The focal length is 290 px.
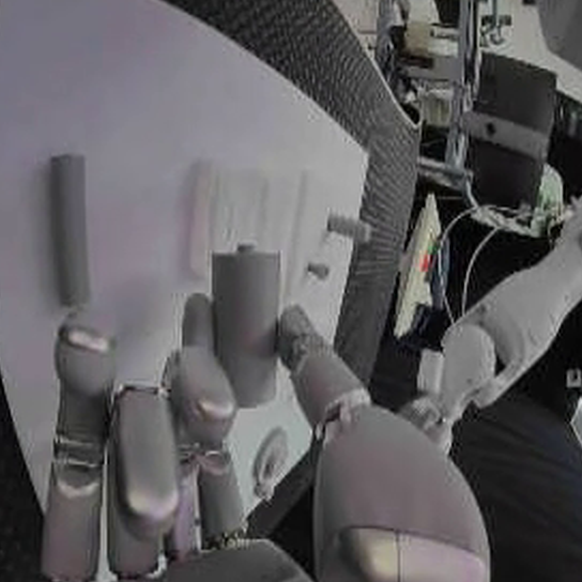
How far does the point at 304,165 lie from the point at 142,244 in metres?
0.157

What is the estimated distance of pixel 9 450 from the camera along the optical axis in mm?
86

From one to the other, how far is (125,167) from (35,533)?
176 mm

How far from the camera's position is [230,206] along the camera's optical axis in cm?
18.7

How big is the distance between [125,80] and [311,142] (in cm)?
16.9

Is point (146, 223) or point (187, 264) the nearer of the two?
point (146, 223)

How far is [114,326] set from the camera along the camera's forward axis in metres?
0.132

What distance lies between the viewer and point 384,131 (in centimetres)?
40.8

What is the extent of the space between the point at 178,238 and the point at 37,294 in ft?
0.265

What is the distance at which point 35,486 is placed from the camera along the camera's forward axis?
3.81 inches

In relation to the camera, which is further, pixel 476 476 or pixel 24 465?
pixel 476 476

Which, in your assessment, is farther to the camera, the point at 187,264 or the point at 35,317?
the point at 187,264

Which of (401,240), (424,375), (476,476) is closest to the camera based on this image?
(424,375)

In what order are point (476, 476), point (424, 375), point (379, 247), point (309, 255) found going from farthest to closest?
point (476, 476) → point (379, 247) → point (424, 375) → point (309, 255)

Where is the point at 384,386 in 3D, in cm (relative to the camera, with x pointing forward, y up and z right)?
(183.9, -48.8, 63.8)

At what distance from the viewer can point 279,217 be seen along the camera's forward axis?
234mm

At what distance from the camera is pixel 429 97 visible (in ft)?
5.084

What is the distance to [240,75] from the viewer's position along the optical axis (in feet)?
0.560

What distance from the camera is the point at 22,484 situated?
91mm

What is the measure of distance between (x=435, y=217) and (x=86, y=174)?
5.087 feet

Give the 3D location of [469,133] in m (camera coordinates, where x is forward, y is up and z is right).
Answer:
(0.966, 0.505, 0.677)

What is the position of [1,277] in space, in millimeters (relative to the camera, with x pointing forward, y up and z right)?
(80, 13, -116)

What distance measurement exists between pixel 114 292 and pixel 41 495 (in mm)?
105
